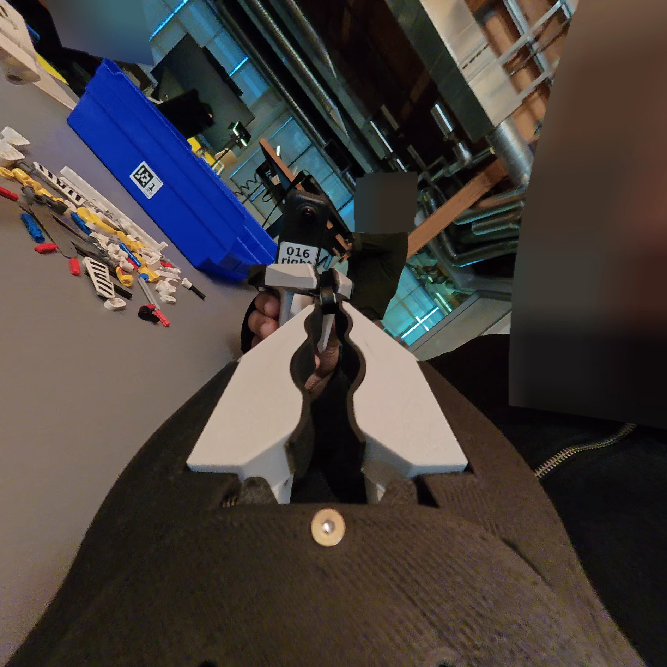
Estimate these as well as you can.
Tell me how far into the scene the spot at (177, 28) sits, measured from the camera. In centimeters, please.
Close to 499.6 cm.
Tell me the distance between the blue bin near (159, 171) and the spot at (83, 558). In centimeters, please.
They're about 46.2 cm apart.
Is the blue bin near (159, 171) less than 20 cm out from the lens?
No
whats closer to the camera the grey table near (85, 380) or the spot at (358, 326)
The spot at (358, 326), by the look of it.
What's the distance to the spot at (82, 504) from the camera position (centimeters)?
Roughly 10.7 cm.
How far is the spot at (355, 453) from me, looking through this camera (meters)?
I'd estimate 0.298 m.
